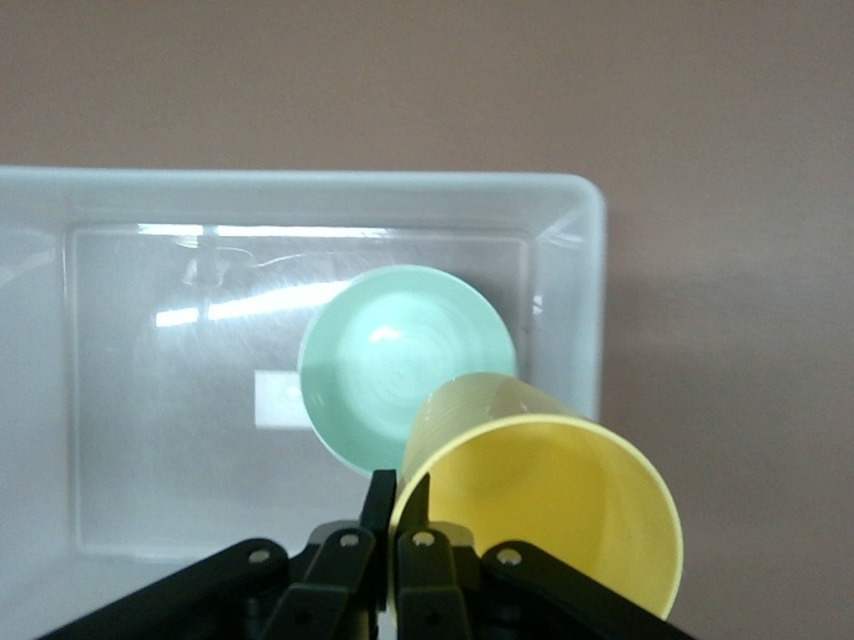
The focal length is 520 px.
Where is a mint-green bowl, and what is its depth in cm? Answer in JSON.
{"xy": [395, 362], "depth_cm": 32.2}
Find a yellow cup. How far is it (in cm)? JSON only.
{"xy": [542, 480], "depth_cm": 19.7}
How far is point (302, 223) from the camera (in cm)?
31.7
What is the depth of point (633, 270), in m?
0.32
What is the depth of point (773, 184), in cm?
31.8
